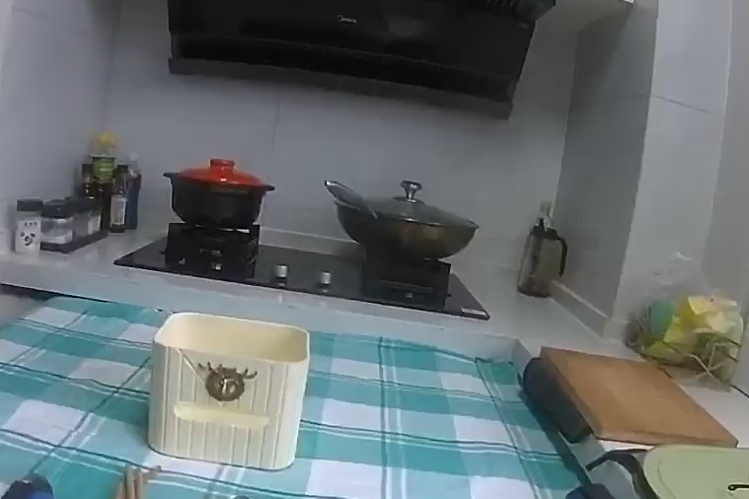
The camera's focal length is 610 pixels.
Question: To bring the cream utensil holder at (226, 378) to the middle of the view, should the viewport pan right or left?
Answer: Left

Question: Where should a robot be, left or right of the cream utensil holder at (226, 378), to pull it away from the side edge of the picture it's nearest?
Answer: Right

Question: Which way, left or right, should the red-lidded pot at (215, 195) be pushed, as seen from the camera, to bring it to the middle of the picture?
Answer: Right

